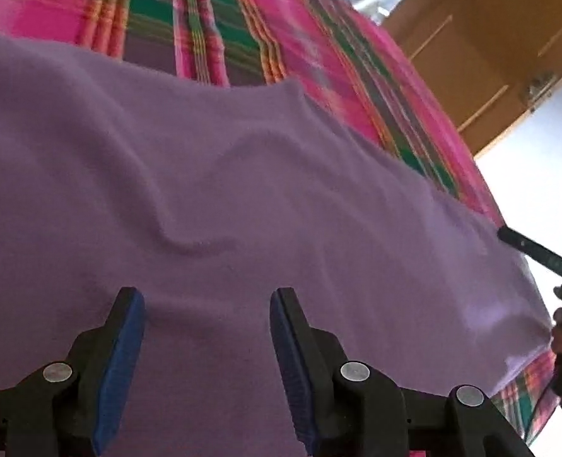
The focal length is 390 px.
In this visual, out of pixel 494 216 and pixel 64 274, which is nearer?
pixel 64 274

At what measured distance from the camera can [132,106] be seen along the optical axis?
0.533 feet

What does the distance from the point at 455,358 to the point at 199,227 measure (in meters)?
0.20

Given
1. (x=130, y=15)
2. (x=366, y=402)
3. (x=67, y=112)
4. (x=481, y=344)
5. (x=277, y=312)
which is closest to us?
(x=366, y=402)

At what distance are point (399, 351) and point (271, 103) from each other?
17.0 centimetres

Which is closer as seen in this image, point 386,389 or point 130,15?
point 386,389

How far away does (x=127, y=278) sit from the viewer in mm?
131

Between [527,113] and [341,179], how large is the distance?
1415 mm

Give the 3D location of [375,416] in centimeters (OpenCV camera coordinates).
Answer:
(2.0, 3.7, 6.9)

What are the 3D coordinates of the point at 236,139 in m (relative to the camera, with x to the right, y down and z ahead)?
(-0.023, -0.047, 0.202)

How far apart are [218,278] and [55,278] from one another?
0.07m

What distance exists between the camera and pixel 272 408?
0.14 metres

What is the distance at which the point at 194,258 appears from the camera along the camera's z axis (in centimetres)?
15.4

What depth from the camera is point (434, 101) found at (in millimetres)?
633

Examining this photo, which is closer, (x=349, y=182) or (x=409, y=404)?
(x=409, y=404)

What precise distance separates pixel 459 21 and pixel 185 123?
1.85 m

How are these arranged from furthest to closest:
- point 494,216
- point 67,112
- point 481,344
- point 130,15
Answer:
point 494,216 → point 481,344 → point 130,15 → point 67,112

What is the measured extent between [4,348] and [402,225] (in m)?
0.25

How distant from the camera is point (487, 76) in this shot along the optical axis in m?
1.39

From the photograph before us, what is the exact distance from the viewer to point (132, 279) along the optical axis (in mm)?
132

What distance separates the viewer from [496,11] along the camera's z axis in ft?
4.40

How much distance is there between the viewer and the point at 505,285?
14.02 inches

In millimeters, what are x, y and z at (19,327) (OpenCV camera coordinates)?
(-77, 32, 96)
